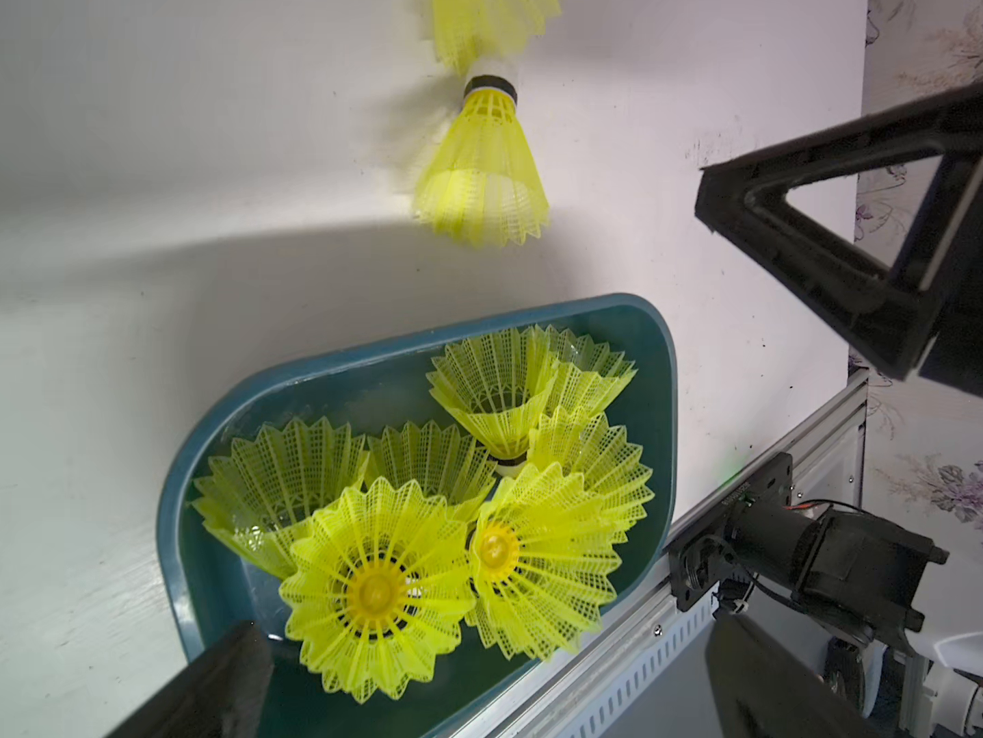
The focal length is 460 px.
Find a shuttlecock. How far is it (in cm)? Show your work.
Location: (481, 200)
Edge pixels: (443, 141), (543, 192)
Span in pixels = √((543 - 443)² + (192 - 141)²) = 112 px
Actual span ≈ 4.9 cm
Depth = focal length · actual span / span in pixels = 460 · 4.9 / 112 = 20.1 cm
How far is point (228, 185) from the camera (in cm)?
17.9
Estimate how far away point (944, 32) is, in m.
0.46
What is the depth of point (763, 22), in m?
0.36
